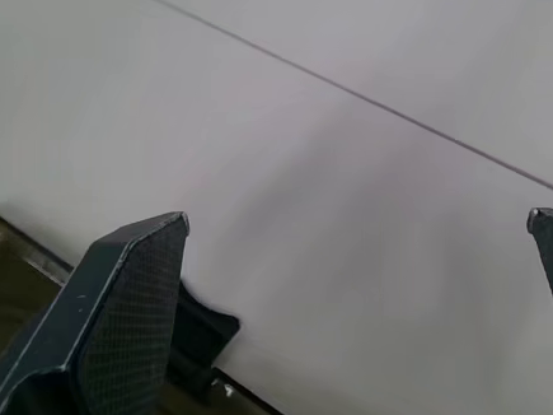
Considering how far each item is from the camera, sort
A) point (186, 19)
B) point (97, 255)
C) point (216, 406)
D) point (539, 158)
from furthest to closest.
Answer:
point (186, 19) → point (539, 158) → point (216, 406) → point (97, 255)

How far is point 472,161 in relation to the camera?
20.9 centimetres

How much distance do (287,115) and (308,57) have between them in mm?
40

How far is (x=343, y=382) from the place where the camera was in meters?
0.160

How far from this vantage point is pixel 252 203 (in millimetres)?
207

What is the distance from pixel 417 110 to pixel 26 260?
178 millimetres

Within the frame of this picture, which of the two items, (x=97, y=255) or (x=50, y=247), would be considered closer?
(x=97, y=255)

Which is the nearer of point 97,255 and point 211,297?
point 97,255

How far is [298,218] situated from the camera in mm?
201

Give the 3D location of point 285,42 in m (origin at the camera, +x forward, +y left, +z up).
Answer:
(0.260, -0.005, 0.086)

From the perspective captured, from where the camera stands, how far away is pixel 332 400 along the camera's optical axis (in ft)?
0.519

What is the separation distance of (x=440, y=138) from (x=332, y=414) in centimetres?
12.6

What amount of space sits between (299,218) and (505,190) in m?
0.083

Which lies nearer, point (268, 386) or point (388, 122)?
point (268, 386)

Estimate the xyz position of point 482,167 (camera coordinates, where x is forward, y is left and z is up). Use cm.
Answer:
(20.7, -8.6, 1.7)

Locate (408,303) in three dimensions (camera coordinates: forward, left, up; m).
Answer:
(0.170, -0.045, -0.033)

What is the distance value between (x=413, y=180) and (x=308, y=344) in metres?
0.082

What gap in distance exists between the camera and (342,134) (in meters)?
0.224

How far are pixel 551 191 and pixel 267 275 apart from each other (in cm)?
11.7

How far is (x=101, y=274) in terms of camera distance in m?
0.070

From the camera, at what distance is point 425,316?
6.47 inches

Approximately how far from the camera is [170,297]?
0.301 ft

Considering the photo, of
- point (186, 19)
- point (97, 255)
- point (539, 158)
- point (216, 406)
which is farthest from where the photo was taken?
point (186, 19)
